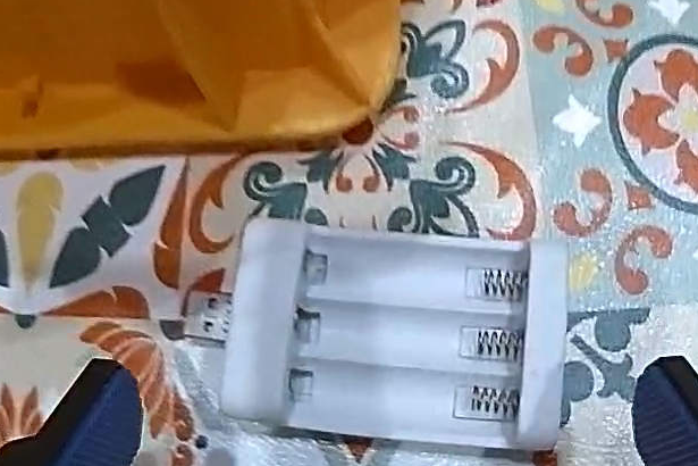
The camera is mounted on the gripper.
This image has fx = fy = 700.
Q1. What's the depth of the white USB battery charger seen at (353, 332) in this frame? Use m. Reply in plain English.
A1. The white USB battery charger seen at (353, 332) appears at a camera distance of 0.16 metres.

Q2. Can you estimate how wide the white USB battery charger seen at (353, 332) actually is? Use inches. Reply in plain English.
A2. The physical width of the white USB battery charger seen at (353, 332) comes out to 2 inches.

